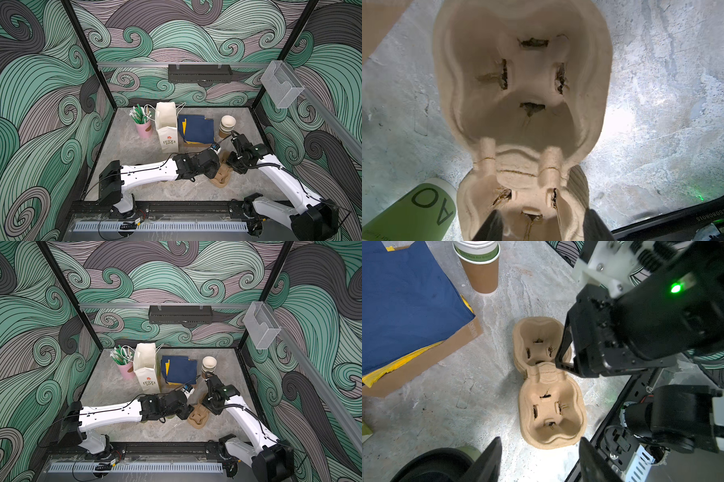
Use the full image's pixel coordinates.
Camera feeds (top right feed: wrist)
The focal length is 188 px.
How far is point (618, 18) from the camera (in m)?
0.154
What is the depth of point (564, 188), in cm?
12.4
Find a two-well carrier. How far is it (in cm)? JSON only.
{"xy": [596, 70], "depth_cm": 10.1}
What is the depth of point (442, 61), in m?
0.115
